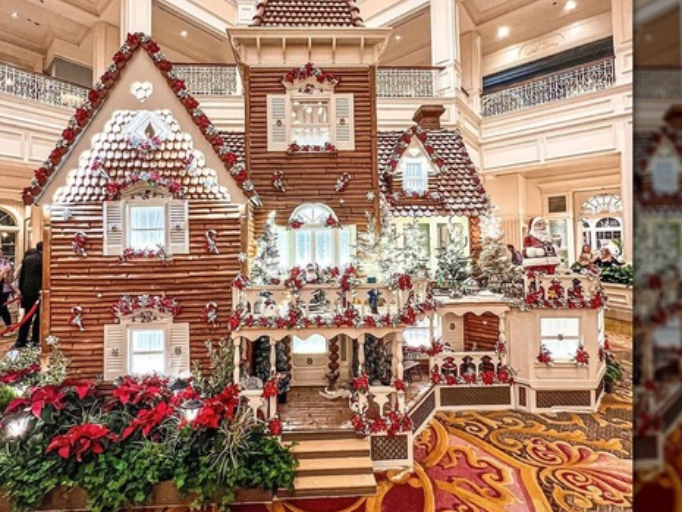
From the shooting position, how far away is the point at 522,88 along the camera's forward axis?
6.35m

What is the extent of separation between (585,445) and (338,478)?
7.83 ft

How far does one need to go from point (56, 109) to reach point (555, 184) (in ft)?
26.5

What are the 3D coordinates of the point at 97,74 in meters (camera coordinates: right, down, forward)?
(-3.19, -2.37, 4.26)

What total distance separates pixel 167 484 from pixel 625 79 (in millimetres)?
7753

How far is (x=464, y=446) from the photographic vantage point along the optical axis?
11.6ft

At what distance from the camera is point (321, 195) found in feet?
13.7

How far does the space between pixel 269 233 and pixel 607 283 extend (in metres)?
6.21

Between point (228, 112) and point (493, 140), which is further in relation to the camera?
point (493, 140)

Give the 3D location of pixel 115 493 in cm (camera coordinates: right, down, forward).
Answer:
(-161, 166, 248)

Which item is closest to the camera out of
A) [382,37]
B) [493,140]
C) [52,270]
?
[52,270]

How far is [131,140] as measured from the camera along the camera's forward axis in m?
3.30

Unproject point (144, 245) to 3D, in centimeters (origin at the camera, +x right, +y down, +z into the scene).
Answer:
(-198, -11, 339)

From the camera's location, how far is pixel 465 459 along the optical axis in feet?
10.9

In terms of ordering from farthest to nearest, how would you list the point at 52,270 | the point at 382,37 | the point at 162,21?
the point at 162,21 → the point at 382,37 → the point at 52,270

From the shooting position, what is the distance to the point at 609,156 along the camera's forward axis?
19.8ft

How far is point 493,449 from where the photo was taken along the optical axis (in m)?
3.50

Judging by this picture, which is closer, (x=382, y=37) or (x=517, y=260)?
(x=382, y=37)

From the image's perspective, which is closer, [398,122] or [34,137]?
[34,137]

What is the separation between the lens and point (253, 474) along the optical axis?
2678 millimetres

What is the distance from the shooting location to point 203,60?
5588mm

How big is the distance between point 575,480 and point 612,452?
69 cm

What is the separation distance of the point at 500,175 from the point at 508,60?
214cm
